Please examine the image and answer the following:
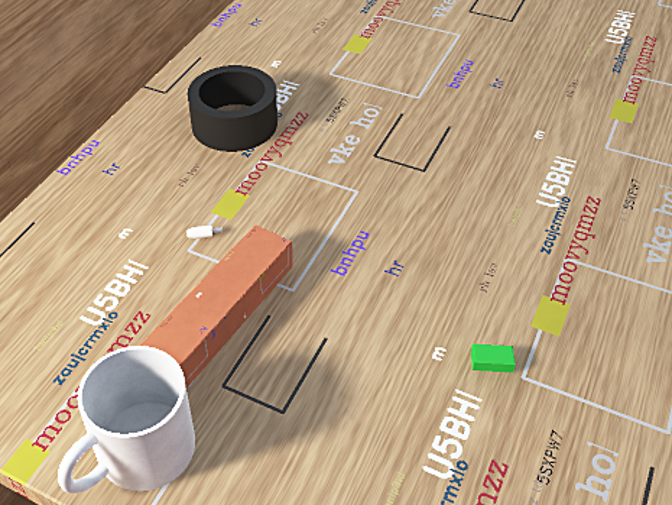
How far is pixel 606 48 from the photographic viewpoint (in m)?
1.066

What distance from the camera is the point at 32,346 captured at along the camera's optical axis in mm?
723

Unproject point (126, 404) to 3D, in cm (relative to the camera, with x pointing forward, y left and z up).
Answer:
(67.4, 17.6, -12.7)

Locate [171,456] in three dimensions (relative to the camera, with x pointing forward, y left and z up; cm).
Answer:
(61.8, 12.6, -15.5)

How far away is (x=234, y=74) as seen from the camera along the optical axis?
3.089 ft

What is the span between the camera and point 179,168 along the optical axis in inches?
35.12

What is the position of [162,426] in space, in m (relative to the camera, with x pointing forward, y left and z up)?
(0.584, 0.126, -0.125)

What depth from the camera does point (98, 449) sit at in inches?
23.75

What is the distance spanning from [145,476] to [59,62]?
2.297ft

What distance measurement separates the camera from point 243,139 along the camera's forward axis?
90.3 centimetres

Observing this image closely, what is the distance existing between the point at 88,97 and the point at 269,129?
41.7cm

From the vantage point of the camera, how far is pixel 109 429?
66.5 centimetres

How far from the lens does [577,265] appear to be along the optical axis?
809 mm

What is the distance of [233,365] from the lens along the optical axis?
716 mm
